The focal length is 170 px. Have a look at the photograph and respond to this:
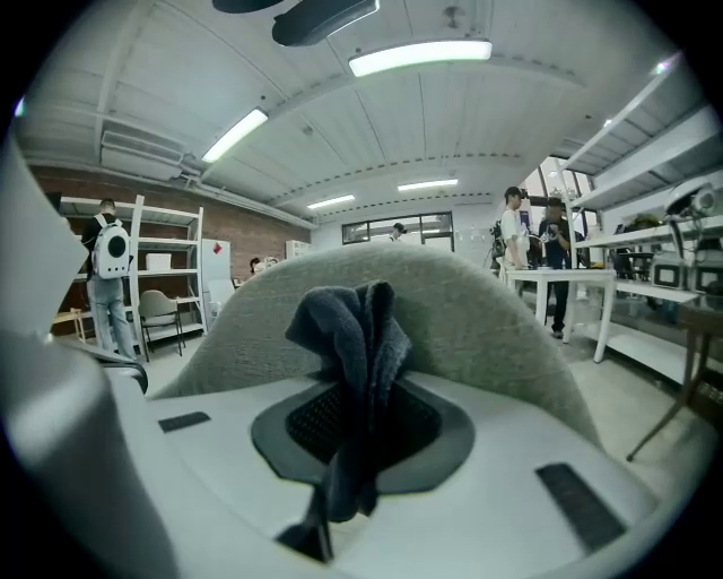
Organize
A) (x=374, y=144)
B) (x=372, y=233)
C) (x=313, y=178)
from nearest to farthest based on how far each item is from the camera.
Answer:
(x=374, y=144), (x=313, y=178), (x=372, y=233)

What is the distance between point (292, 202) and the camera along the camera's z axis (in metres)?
4.108

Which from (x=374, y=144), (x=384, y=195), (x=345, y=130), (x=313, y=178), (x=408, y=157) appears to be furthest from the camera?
(x=384, y=195)

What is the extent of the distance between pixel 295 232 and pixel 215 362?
5584 millimetres

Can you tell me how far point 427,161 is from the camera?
2714mm

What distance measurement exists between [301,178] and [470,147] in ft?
10.940

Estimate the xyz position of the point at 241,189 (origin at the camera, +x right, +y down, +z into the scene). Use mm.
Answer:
(-2846, -2149, 3055)

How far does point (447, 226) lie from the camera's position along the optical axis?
438.0cm

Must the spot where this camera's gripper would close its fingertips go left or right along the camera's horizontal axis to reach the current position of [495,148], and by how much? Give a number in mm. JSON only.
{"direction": "right", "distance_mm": 2291}

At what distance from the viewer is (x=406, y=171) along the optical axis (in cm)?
287.5

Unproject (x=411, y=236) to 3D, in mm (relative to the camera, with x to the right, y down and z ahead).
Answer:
(1296, -1347, 4685)

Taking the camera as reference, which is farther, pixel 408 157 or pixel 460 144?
pixel 408 157

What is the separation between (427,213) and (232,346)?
5.128 meters

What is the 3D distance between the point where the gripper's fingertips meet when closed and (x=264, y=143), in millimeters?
3282

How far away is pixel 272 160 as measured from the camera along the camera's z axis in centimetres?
239.4

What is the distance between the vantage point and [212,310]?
196.0 cm

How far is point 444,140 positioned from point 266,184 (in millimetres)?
3646

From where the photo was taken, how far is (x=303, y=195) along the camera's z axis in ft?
11.748

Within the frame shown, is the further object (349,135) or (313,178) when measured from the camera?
(313,178)

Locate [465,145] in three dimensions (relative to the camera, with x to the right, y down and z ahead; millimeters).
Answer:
(1695, -2363, 2168)

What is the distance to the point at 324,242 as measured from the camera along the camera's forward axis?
5366mm

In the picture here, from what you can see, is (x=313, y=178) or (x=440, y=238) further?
(x=440, y=238)

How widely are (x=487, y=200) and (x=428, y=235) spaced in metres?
2.002

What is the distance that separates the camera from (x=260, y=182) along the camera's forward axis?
2997mm

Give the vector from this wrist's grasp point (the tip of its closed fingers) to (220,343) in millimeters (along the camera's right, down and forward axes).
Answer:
(-146, 9, 35)

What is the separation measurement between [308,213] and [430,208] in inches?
142.62
